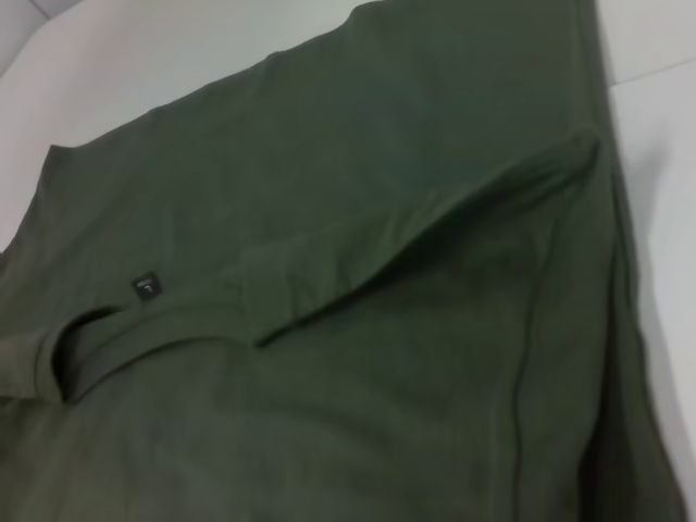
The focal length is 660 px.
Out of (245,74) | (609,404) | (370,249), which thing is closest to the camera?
(609,404)

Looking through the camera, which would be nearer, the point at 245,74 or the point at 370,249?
the point at 370,249

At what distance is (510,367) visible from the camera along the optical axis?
25.7cm

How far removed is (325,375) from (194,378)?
8.9 cm

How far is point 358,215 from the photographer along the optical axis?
36.2 centimetres

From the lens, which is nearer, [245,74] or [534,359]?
[534,359]

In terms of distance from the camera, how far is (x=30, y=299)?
0.518 metres

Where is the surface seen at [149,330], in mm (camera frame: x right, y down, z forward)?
(-125, 41, 406)

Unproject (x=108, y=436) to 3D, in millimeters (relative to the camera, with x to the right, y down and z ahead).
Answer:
(-135, 95, 364)

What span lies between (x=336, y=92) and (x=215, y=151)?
0.108 meters

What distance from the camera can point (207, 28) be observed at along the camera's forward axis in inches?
26.88

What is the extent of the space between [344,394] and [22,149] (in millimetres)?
639

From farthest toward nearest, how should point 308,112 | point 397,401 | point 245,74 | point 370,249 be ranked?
point 245,74, point 308,112, point 370,249, point 397,401

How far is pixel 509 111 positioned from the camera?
353 mm

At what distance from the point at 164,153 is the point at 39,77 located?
48.7 centimetres

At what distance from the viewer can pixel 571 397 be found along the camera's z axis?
23.7 cm

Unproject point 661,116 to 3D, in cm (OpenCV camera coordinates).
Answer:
(13.8, -6.6, 30.0)

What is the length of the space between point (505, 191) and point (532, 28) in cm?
14.0

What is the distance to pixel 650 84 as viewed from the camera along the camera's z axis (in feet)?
1.034

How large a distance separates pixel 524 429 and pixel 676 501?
5.3cm

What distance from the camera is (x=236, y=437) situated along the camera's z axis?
0.311m

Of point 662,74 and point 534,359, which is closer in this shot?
point 534,359

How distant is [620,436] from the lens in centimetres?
22.2
